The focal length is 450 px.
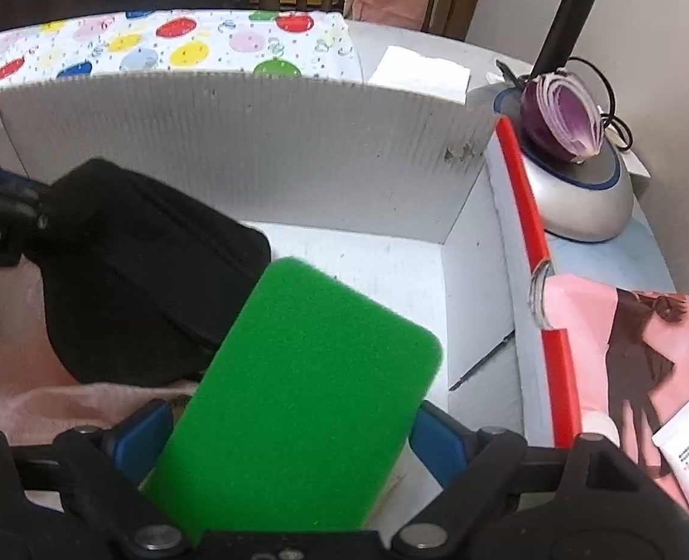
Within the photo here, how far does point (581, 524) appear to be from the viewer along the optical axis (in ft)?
0.193

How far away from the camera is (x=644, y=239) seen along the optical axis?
12.95 inches

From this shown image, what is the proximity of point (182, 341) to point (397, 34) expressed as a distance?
40.4 cm

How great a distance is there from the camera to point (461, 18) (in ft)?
2.623

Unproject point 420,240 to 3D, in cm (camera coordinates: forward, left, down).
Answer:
(27.8, -4.7, -2.5)

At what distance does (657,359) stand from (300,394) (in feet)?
0.791

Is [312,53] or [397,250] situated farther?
[312,53]

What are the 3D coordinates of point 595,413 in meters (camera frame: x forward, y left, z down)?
(0.216, -0.142, 0.072)

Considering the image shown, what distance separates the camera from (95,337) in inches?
6.80

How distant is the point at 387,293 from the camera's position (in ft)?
0.844

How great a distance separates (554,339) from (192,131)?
189 millimetres

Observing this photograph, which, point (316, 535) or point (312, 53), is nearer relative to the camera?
point (316, 535)

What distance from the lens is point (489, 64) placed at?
1.399 feet

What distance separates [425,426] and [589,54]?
0.558 metres

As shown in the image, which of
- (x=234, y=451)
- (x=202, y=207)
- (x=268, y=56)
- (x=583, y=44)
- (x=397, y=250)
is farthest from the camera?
(x=583, y=44)

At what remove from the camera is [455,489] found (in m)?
0.076

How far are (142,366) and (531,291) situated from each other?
0.529ft

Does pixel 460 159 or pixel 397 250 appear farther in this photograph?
pixel 397 250

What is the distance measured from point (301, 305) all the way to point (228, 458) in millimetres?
52

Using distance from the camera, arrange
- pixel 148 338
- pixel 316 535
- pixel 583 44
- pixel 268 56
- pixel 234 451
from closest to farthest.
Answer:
pixel 316 535
pixel 234 451
pixel 148 338
pixel 268 56
pixel 583 44

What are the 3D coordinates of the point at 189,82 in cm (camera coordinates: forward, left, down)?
(18.7, 7.0, -9.3)

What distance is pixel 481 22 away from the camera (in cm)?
76.0

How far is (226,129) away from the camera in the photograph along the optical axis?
0.691 feet
